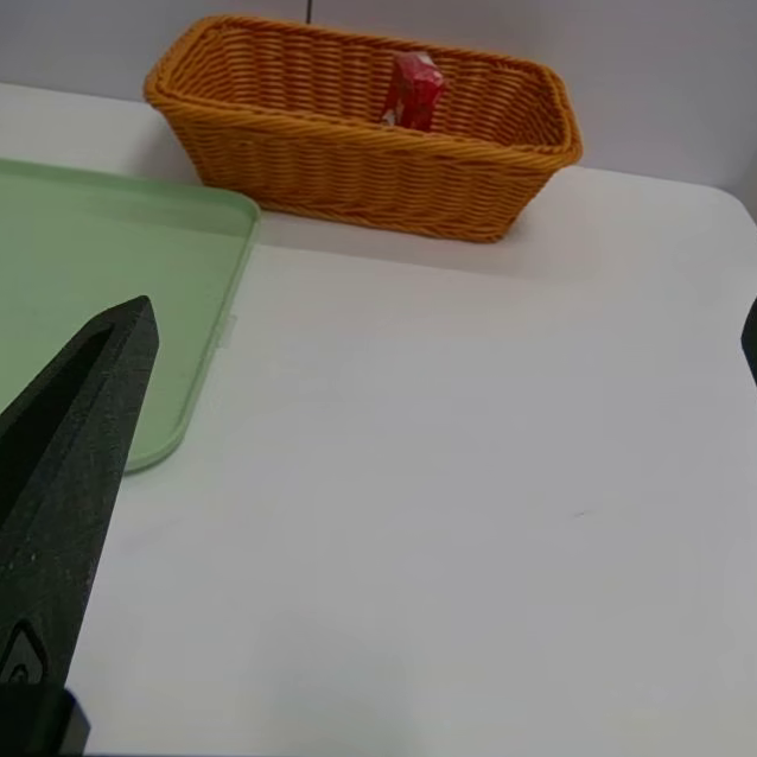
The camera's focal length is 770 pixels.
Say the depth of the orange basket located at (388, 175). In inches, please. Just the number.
20.2

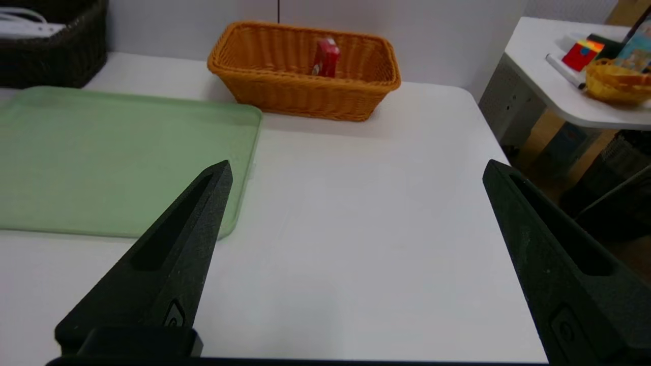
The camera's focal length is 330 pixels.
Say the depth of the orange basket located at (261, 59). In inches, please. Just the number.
24.5

